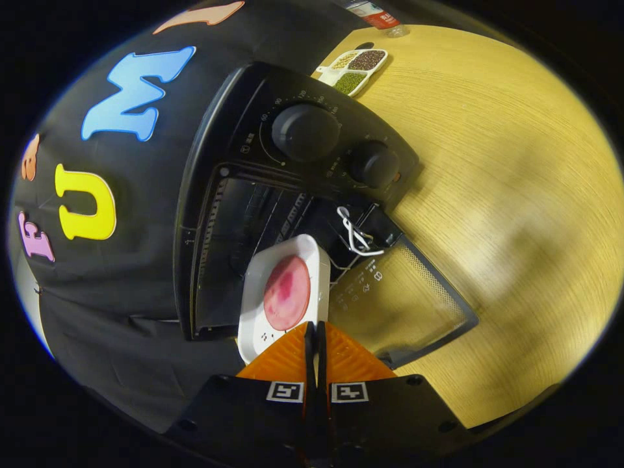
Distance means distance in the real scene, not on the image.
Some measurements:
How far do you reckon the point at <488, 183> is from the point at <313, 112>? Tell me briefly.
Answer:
Just about 14.8 centimetres.
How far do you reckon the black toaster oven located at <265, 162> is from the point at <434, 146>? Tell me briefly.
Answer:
Just about 16.1 centimetres.
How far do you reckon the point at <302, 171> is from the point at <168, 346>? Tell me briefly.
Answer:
Just about 95.5 centimetres.
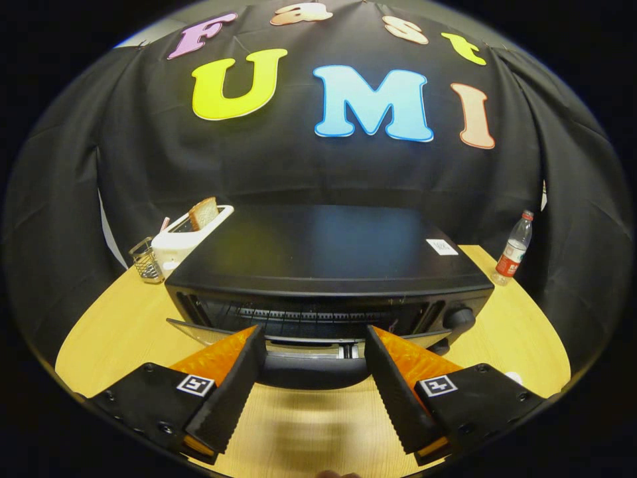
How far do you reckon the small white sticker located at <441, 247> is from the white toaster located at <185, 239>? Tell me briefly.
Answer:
Just about 36.9 centimetres.
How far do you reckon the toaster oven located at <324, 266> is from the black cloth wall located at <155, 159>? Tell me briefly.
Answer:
Just about 72.1 centimetres.
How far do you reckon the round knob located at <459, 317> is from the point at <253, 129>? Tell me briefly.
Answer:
Just about 64.3 centimetres.
